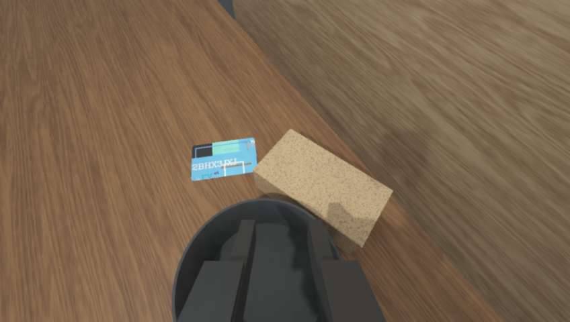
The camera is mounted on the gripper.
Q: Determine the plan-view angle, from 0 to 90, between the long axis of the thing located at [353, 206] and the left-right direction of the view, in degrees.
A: 37
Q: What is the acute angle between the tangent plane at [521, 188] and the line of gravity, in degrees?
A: 0
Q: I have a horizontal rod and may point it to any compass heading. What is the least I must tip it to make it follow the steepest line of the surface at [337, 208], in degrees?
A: 0
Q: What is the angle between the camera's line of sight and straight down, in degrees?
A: 29
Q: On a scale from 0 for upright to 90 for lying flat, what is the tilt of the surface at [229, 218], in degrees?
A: 1
